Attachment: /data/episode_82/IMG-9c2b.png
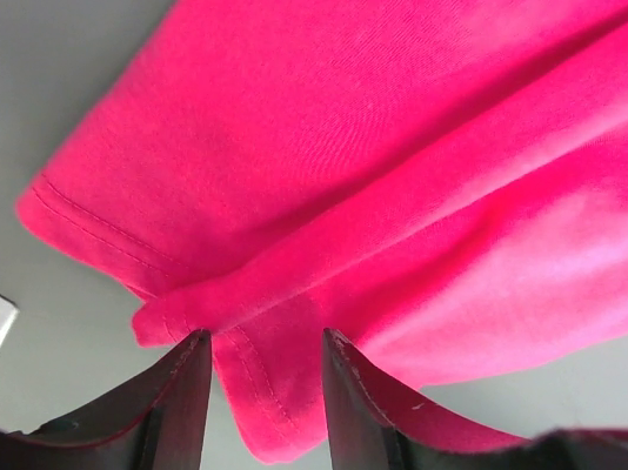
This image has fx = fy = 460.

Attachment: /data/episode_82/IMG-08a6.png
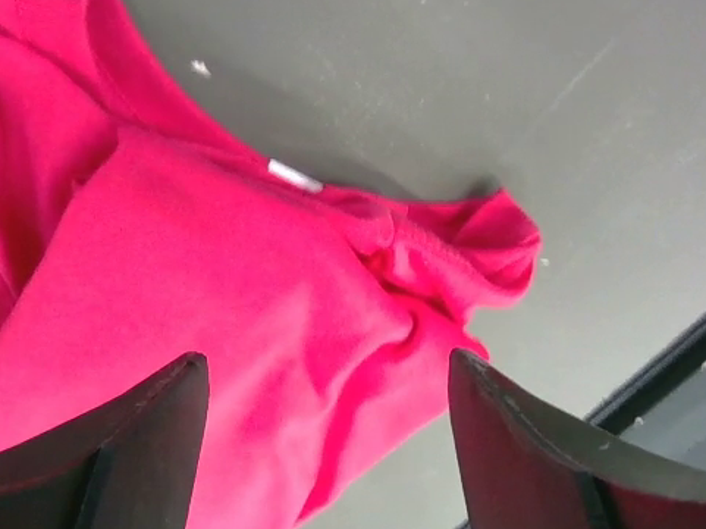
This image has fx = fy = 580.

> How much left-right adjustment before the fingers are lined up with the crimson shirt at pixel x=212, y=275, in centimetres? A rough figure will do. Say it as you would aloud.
Left four centimetres
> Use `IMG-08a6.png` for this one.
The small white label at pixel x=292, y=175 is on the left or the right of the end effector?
Left
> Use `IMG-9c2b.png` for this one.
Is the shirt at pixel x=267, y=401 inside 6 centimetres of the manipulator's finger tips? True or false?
True
